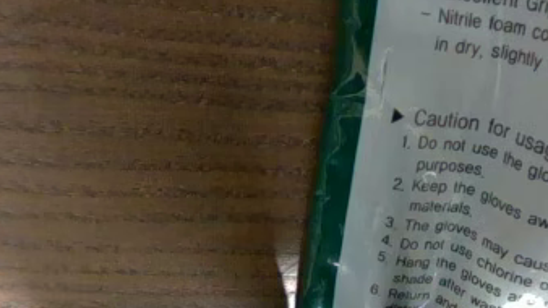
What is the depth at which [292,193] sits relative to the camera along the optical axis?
87mm

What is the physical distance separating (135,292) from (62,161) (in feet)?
0.082

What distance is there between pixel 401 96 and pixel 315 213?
2.4 cm

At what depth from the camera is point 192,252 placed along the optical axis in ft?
0.294

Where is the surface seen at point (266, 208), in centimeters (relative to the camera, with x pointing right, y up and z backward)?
(-0.1, -0.9, -8.8)

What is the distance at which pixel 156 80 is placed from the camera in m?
0.080

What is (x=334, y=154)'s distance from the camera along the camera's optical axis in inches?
3.26

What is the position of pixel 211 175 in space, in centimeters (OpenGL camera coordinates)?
(-1.0, -0.3, -8.6)

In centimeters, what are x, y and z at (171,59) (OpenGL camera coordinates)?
(-1.5, 1.4, -8.0)

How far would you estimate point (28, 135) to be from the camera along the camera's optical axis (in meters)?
0.082

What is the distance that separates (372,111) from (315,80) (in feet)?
0.033

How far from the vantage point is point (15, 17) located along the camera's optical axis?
7.7 centimetres

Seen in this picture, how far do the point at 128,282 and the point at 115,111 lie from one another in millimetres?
29

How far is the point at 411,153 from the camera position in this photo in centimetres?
8.0

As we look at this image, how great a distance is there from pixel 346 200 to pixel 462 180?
19 mm

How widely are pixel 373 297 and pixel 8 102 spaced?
0.065 metres

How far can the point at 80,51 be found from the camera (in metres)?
0.079

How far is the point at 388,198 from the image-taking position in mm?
83
